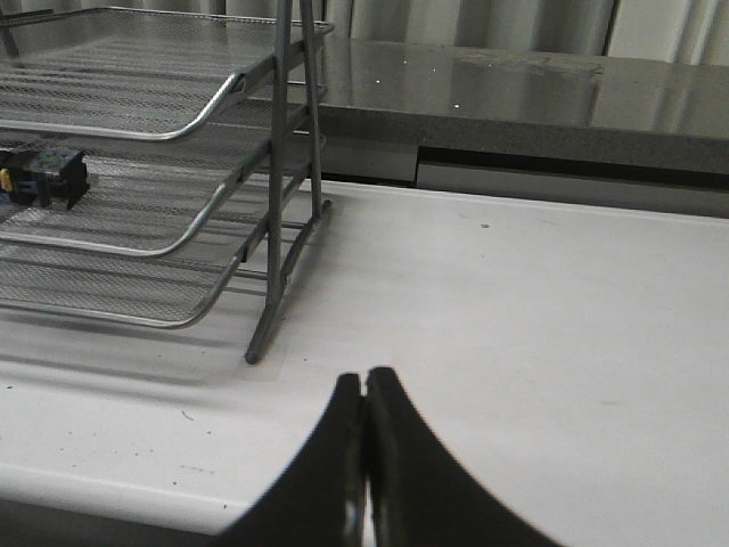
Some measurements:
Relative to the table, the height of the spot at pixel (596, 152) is 3 inches.
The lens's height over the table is 10 inches.
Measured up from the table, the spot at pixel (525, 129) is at 3 inches.
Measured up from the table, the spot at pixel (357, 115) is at 3 inches.
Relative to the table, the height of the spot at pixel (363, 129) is 3 inches.
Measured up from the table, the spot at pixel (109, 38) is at 6 inches.
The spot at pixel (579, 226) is 0 inches above the table.
